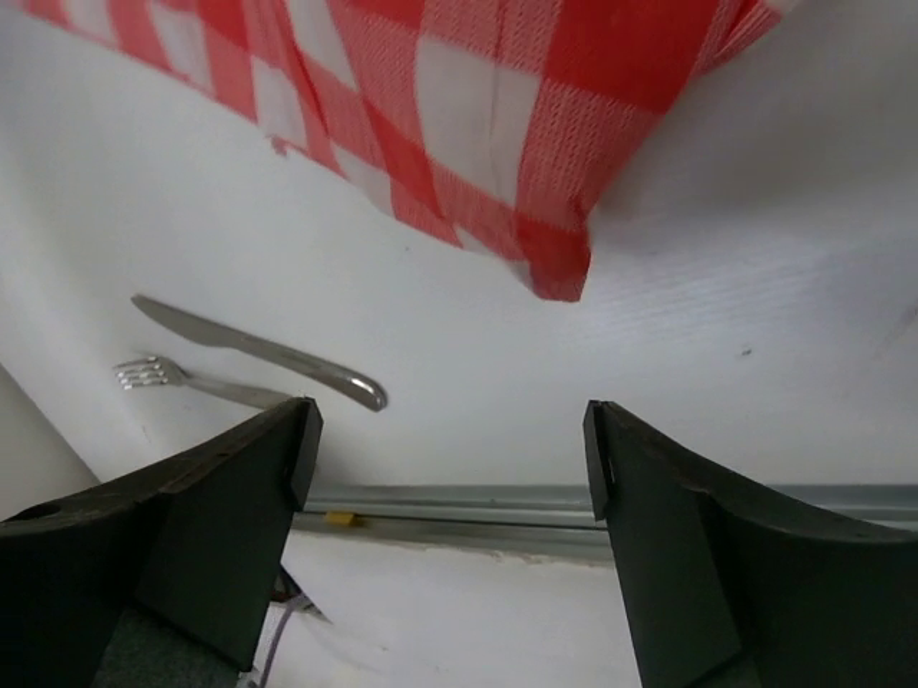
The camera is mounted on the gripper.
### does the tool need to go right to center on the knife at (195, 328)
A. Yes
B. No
B

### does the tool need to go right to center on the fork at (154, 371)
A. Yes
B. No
B

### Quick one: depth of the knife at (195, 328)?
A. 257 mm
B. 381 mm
B

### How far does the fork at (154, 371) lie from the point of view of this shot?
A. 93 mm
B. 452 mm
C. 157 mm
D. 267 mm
B

